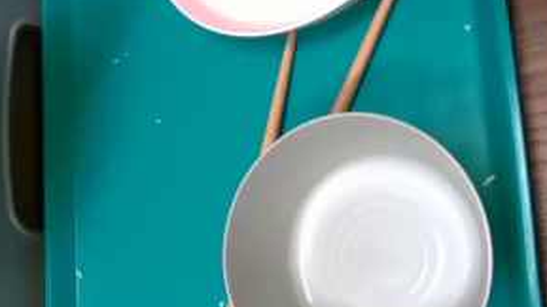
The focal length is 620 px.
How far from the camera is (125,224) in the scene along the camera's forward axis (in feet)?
1.26

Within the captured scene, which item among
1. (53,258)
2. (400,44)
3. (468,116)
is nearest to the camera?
(468,116)

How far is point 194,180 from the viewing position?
0.36 meters

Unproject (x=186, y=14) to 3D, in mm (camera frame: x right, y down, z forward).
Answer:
(-49, -77, 350)

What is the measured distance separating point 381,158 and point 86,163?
21.4cm

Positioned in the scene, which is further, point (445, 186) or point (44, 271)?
point (44, 271)

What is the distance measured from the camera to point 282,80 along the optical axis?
33.2 cm

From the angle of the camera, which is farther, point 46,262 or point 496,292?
point 46,262

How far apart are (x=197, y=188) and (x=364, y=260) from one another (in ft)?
0.37

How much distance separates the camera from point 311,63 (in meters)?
0.33

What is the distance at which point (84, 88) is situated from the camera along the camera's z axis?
0.42 metres

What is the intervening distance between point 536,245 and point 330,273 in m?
0.10

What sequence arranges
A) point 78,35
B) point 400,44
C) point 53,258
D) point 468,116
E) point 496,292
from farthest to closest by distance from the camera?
point 78,35 → point 53,258 → point 400,44 → point 468,116 → point 496,292

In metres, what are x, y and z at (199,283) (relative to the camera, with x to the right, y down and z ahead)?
(-0.043, 0.074, 0.346)

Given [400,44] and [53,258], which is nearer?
[400,44]

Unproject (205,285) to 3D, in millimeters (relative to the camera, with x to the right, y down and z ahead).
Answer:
(-39, 75, 343)

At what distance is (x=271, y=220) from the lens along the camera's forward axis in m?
0.30

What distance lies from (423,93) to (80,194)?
236mm

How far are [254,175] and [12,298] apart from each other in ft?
0.70

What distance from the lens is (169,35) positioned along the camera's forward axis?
388mm

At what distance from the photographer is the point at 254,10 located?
34.5cm

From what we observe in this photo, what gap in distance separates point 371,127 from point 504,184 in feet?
0.20

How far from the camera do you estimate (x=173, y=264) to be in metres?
0.36
